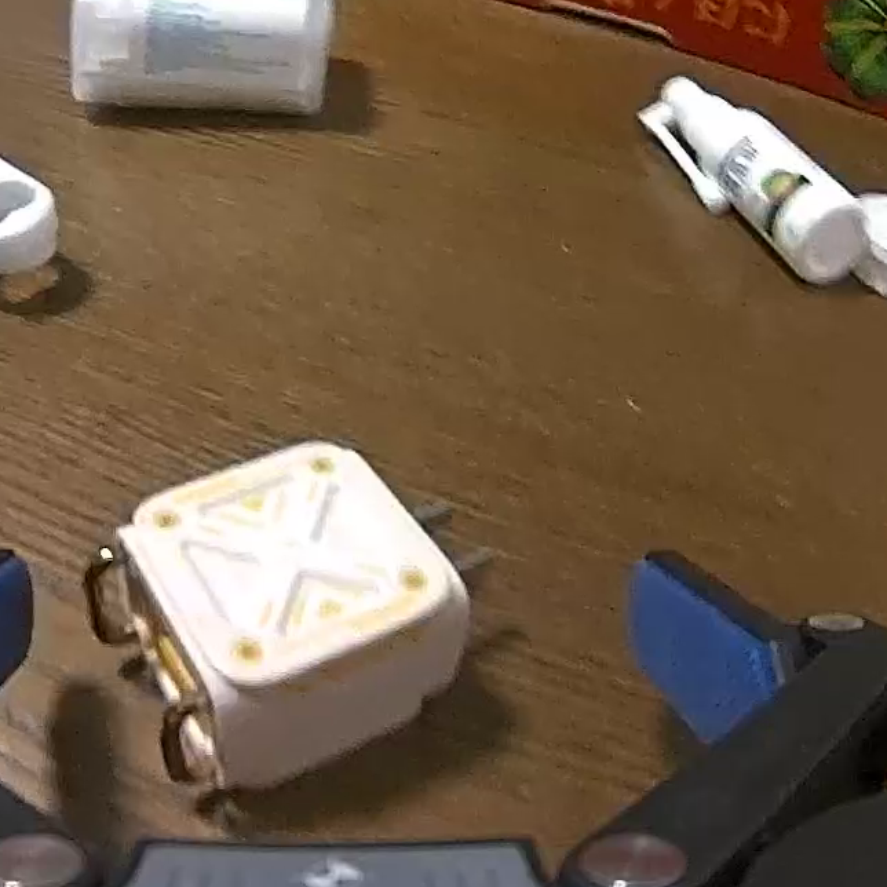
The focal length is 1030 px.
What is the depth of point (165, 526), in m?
0.153
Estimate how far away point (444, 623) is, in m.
0.148
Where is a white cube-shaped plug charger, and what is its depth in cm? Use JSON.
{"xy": [300, 609], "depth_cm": 14.2}
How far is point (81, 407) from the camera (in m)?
0.220
